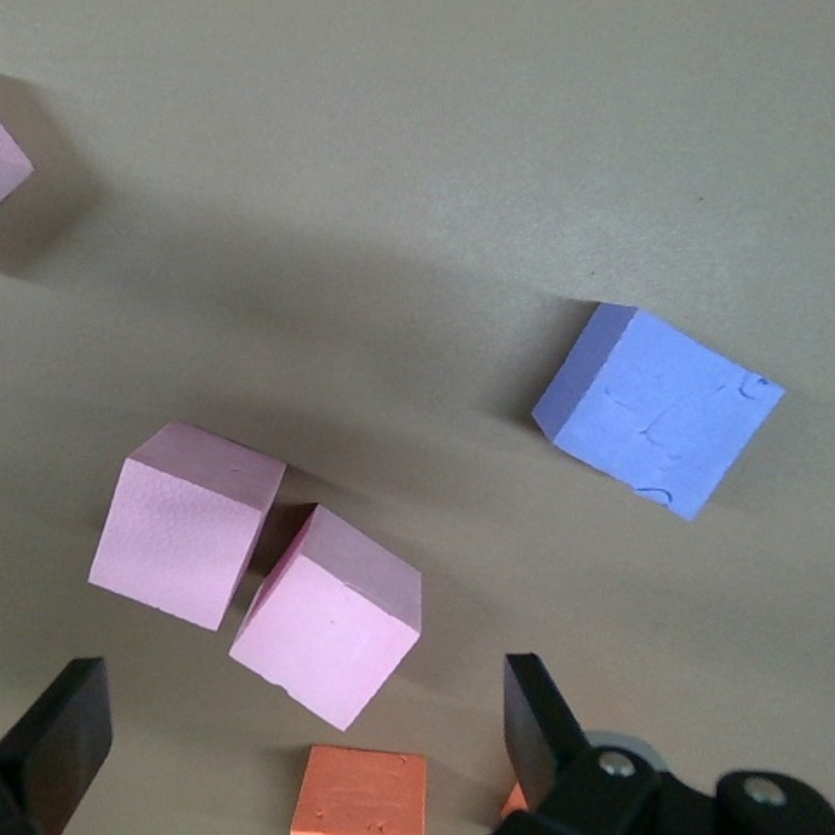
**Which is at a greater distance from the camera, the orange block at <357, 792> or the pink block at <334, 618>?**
the orange block

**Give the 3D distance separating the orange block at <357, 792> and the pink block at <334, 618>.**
11.5 cm

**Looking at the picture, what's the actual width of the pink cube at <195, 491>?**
5.9 cm

